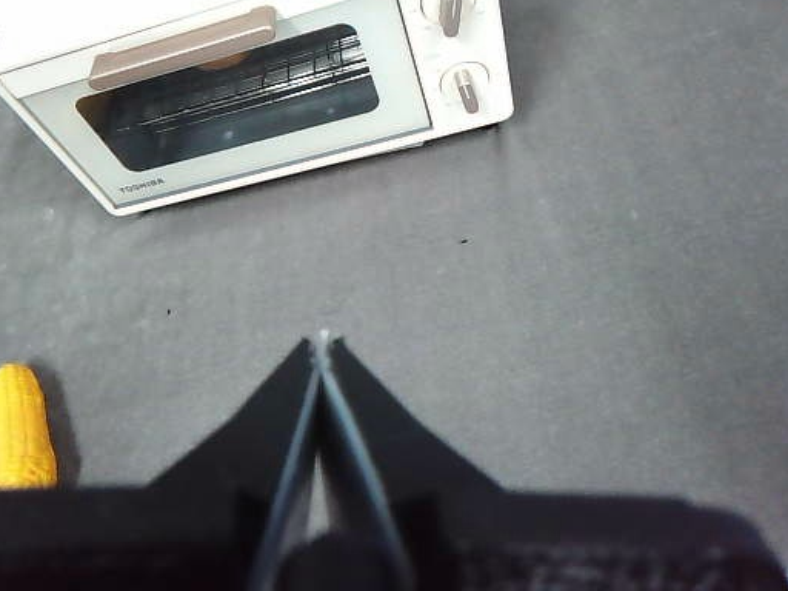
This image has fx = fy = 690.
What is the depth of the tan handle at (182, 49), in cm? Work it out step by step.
True size ≈ 13.0 cm
Opposite edges: (90, 77), (274, 22)
Size in the image = √((274 - 90)² + (77 - 22)²) = 192 px
Distance from the camera = focal length · true size / size in the image = 690 · 13.0 / 192 = 46.7 cm
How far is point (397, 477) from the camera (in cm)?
8.1
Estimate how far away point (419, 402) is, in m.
0.47
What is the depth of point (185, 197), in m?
0.61
